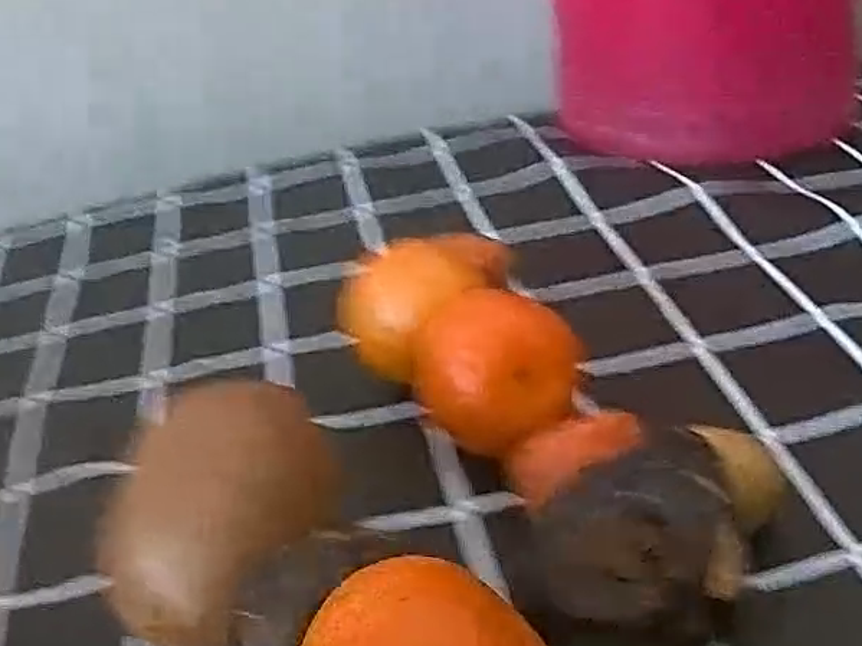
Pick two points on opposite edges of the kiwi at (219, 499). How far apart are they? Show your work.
Actual size ≈ 5.9 cm
Endpoints: (123, 625), (299, 397)
Apparent size = sqrt((299 - 123)^2 + (625 - 397)^2) = 288 px
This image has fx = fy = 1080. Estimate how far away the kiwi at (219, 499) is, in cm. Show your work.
Depth = focal length * actual size / apparent size = 1080 * 5.9 / 288 = 22.1 cm
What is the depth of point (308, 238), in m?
0.391
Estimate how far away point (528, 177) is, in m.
0.407
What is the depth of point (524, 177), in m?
0.408
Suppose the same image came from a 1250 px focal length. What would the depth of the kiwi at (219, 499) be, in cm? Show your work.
Depth = focal length * actual size / apparent size = 1250 * 5.9 / 288 = 25.6 cm
